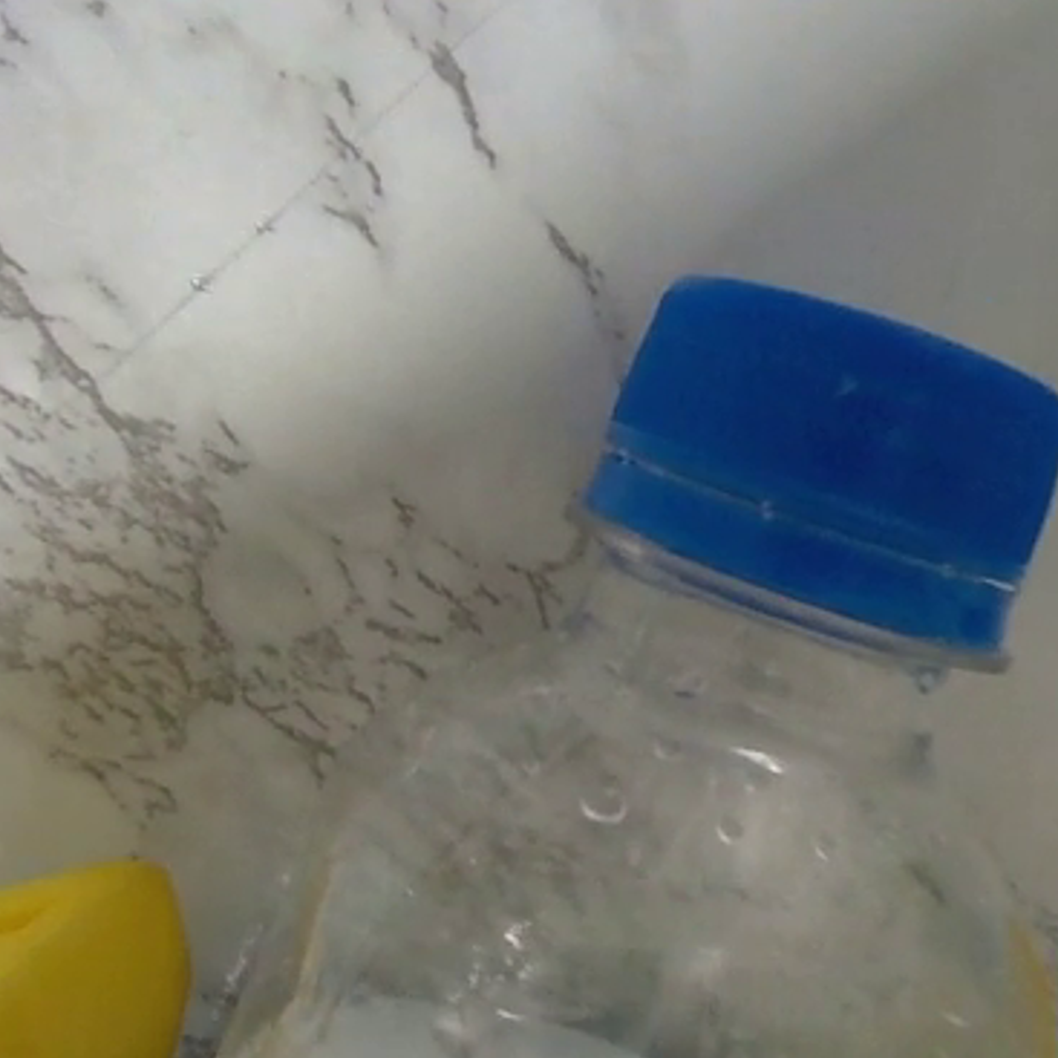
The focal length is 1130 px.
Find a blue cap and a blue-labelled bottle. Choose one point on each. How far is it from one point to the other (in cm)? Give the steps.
Blue cap: at (831, 456), depth ≈ 6.7 cm
Blue-labelled bottle: at (652, 975), depth ≈ 7.8 cm
Gap across the image ≈ 3.6 cm
Depth gap = 7.8 - 6.7 = 1.1 cm
Distance = √(gap across the image² + depth gap²) = √(3.6² + 1.1²) = 3.8 cm
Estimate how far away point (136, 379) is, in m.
0.09
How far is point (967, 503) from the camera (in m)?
0.07
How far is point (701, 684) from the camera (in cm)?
8.3
